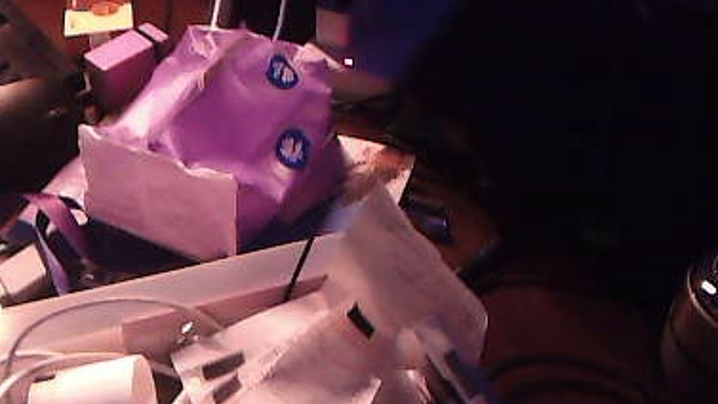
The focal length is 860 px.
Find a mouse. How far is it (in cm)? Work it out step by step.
Pixel: (2, 140)
Endpoints: (0, 84), (0, 191)
Size in pixels = 191 − 84 = 107 px
True size ≈ 6.5 cm
Distance = focal length × true size / size in pixels = 860 × 6.5 / 107 = 52.2 cm
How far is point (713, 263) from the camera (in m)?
0.401
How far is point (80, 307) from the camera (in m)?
0.373
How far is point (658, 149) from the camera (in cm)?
55.0
